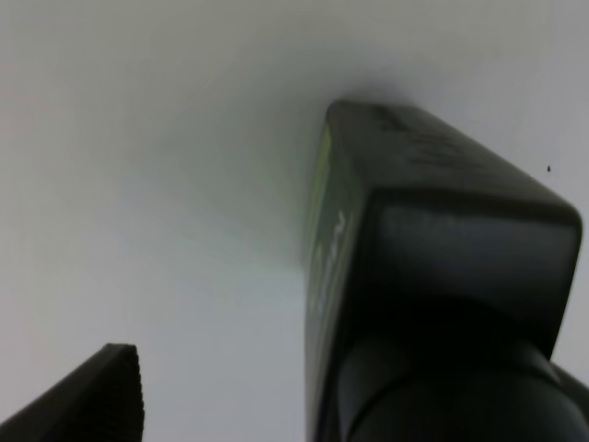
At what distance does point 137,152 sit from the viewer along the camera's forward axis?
18.0 cm

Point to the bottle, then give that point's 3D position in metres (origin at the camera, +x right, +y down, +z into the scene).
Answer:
(442,258), at (0.023, 0.005, 0.088)

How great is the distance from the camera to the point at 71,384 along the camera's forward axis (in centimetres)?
9.9

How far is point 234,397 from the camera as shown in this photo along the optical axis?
0.21 metres

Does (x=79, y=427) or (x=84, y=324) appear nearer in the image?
(x=79, y=427)

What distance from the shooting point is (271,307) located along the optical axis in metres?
0.20

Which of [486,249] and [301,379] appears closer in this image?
[486,249]

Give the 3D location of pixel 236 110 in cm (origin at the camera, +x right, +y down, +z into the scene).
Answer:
(-2.0, -3.6, 17.6)

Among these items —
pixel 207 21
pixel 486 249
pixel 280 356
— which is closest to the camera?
pixel 486 249

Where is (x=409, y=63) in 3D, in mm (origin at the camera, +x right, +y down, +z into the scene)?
(34, -50, 173)

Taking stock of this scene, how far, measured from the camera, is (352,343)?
0.312 ft

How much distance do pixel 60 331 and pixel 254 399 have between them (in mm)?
75

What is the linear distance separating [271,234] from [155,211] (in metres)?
0.04

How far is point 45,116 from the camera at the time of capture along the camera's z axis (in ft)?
0.57

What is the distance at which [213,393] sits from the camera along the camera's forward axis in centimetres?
21.3

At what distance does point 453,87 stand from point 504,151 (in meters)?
0.03

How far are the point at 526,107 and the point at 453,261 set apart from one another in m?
0.11

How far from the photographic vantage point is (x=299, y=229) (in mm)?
191
